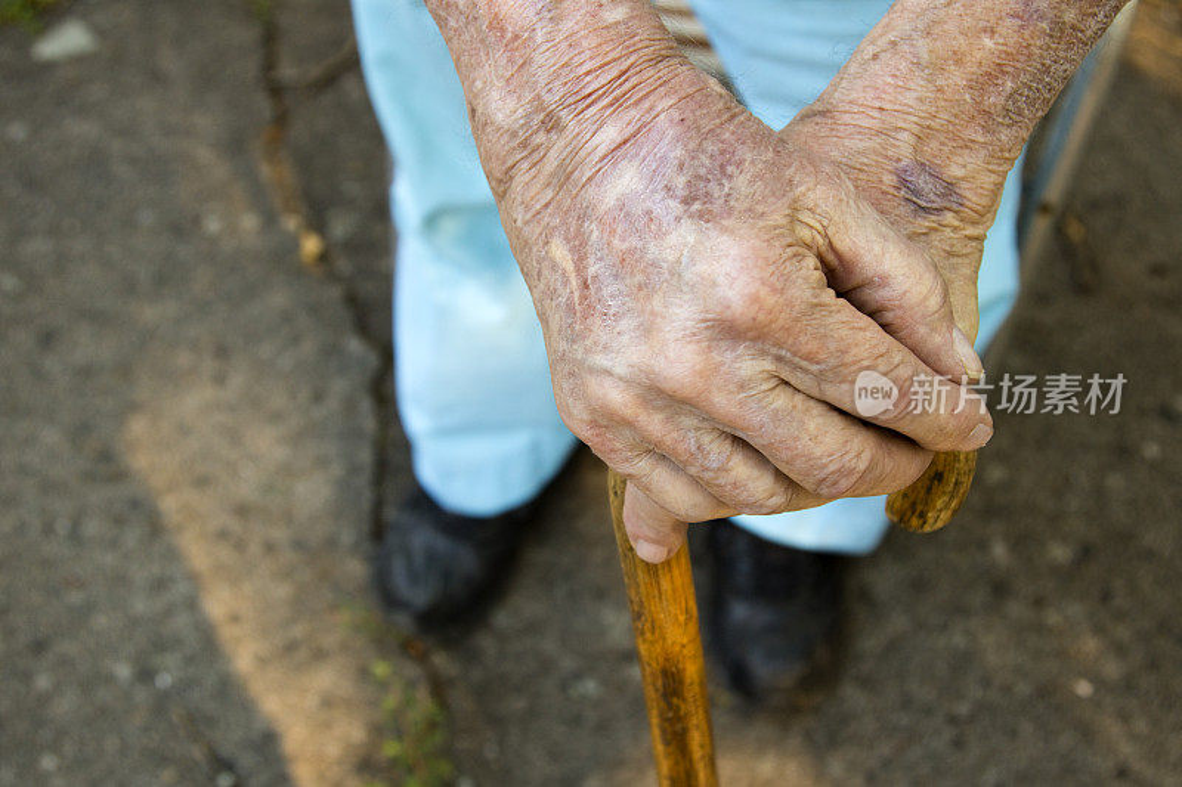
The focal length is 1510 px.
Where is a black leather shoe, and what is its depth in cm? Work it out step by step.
Pixel: (771, 614)
Opposite edges: (745, 530), (792, 702)
Size in pixels = √((792 − 745)² + (702 − 530)²) = 178 px
Real size ≈ 13.0 cm
Depth = focal length × real size ÷ size in pixels = 1510 × 13.0 ÷ 178 = 110.3 cm
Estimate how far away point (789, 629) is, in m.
1.09
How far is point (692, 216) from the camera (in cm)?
61.6
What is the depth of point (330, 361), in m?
1.29
